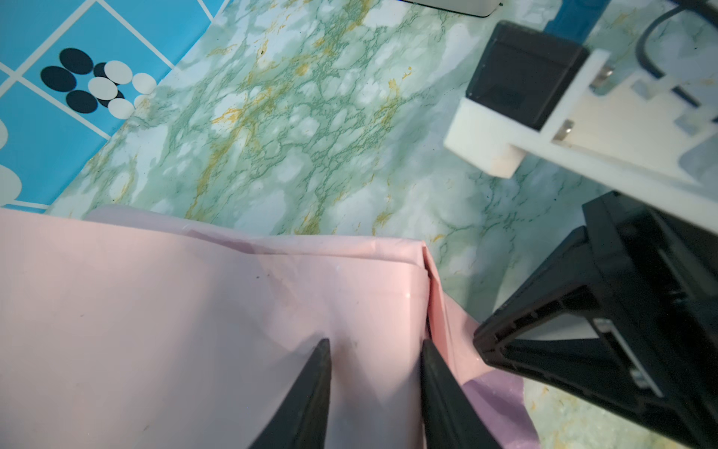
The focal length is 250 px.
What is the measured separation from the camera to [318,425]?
7.1cm

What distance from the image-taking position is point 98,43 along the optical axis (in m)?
0.29

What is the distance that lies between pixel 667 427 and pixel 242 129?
1.041 feet

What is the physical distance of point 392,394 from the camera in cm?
8.1

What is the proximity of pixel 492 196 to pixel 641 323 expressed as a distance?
106mm

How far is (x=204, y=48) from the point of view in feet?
1.02

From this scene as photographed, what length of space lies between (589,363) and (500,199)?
93 mm

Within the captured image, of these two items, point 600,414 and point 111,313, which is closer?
point 111,313

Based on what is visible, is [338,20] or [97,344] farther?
[338,20]

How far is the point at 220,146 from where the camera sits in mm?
250

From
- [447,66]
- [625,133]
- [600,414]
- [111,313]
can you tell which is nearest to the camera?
[625,133]

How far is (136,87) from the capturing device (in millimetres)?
328

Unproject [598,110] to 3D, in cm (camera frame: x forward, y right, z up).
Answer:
(6.9, 6.1, 2.5)

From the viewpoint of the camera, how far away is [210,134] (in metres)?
0.26

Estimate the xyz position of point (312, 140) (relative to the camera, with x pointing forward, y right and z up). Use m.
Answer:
(0.226, -0.055, 0.058)

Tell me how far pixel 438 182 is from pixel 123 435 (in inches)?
7.73

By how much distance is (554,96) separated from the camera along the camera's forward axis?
7.3 cm
